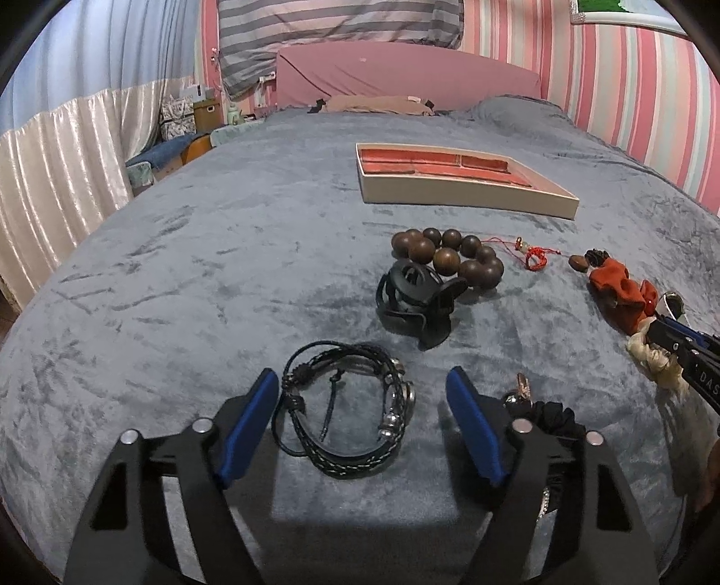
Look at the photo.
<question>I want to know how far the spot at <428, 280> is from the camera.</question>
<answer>16.4 cm</answer>
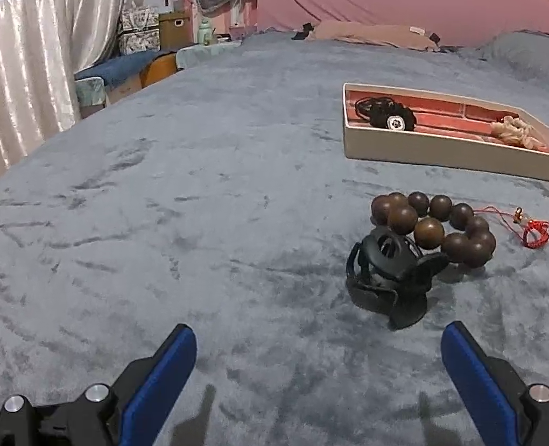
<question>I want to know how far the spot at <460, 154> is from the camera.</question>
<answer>29.6 cm</answer>
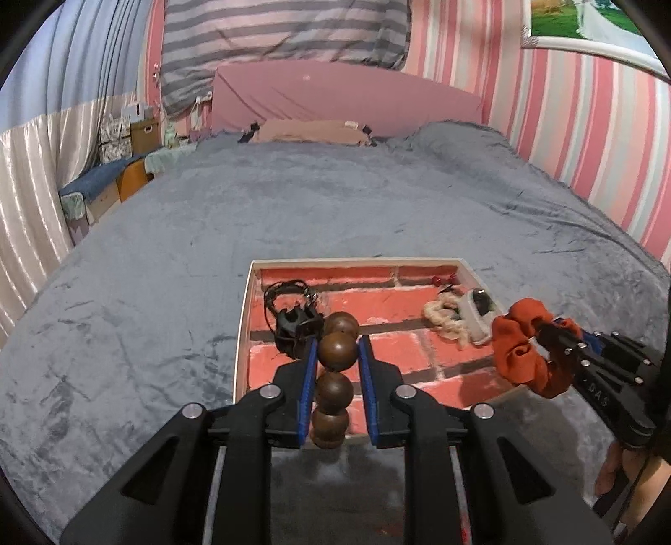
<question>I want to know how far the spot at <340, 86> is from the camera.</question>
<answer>138.0 cm</answer>
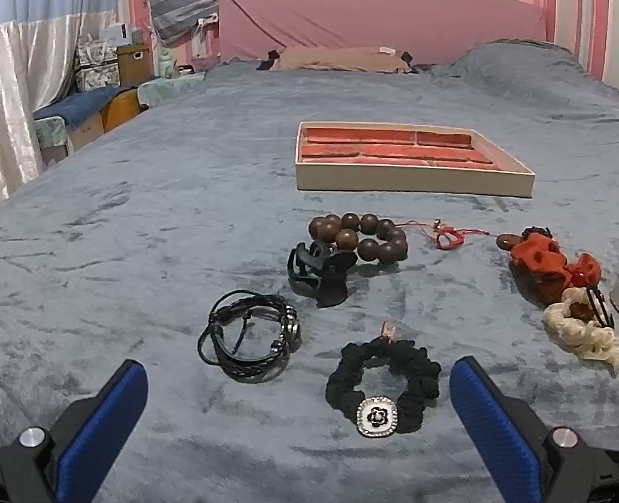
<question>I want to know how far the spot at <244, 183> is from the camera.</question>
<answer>47.4 cm</answer>
